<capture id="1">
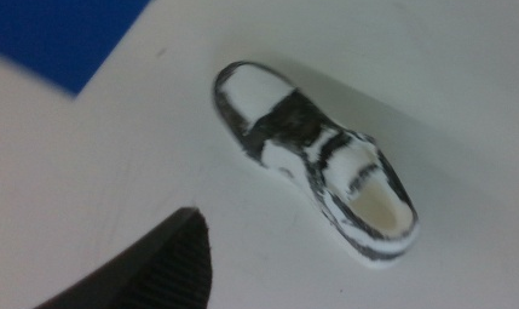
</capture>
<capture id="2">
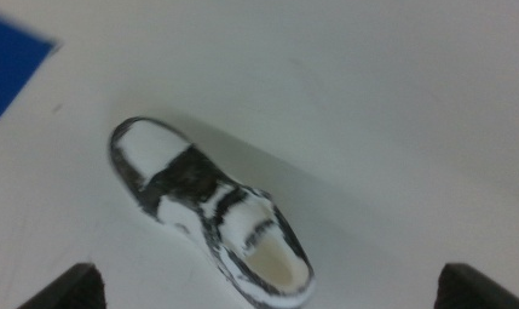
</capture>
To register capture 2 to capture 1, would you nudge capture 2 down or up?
up
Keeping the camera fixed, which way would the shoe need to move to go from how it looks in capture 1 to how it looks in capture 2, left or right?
left
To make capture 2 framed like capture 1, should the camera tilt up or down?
down
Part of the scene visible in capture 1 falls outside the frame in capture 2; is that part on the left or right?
left
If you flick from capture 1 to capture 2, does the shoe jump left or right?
left
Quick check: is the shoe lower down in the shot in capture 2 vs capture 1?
yes
